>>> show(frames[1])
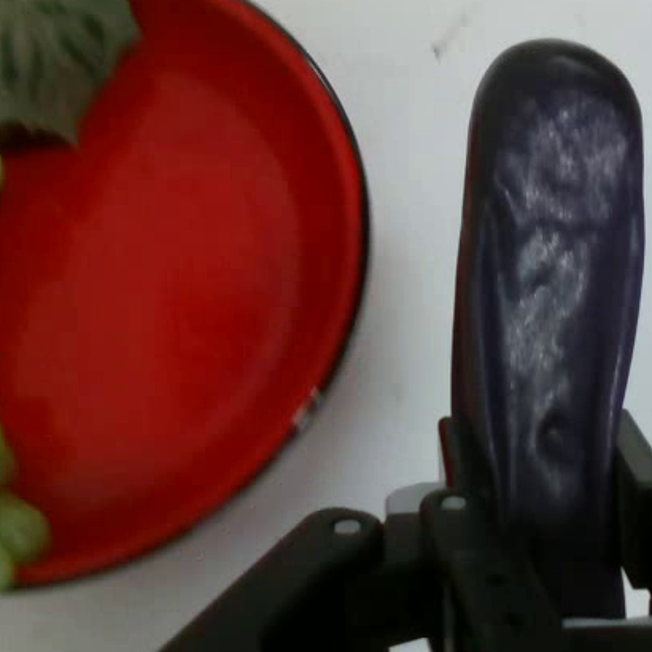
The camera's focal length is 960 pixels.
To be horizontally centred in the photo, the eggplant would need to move left.
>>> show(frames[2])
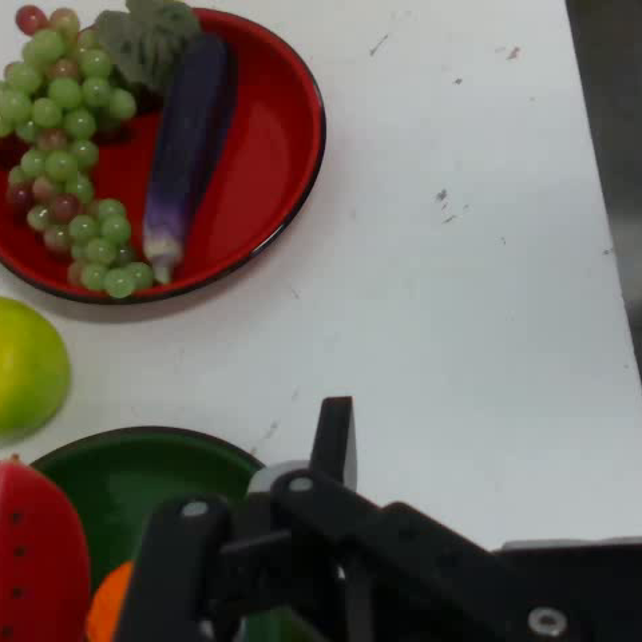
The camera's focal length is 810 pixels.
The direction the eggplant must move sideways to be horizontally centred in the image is right.
